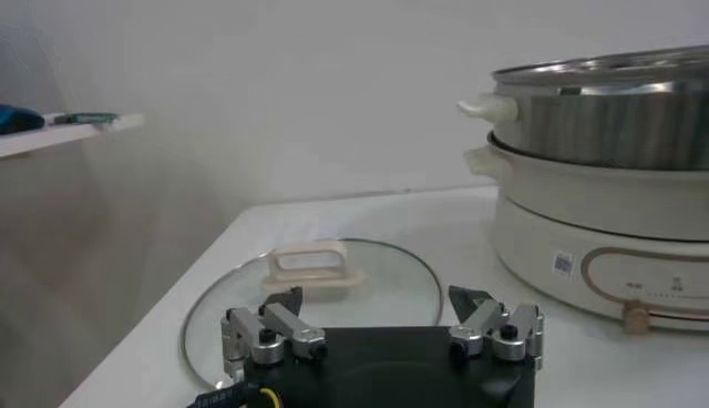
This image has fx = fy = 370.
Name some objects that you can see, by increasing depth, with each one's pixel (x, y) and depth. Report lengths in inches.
stainless steel steamer pot: [649, 110]; 9.9 in
white electric cooker: [599, 166]; 11.0 in
glass pot lid: [343, 282]; 15.3 in
white shelf: [22, 142]; 16.1 in
dark blue object: [12, 119]; 17.9 in
green object: [72, 118]; 20.6 in

